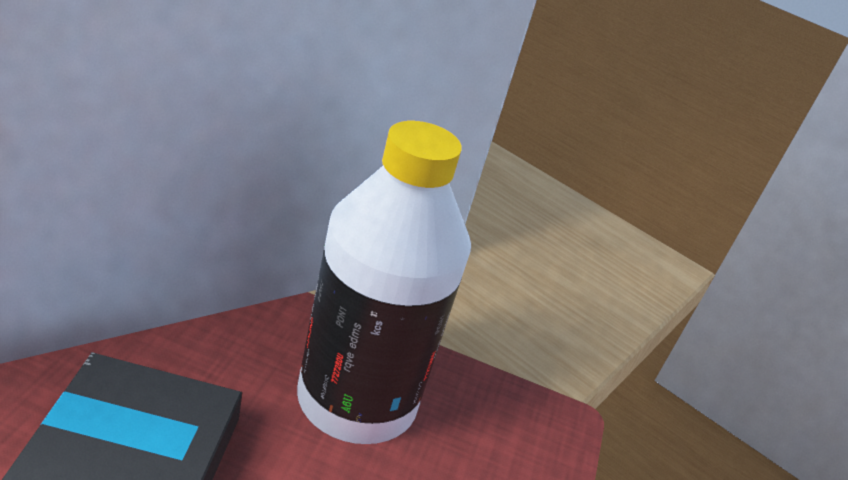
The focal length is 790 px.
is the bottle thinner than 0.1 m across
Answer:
Yes
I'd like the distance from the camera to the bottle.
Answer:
0.320 m
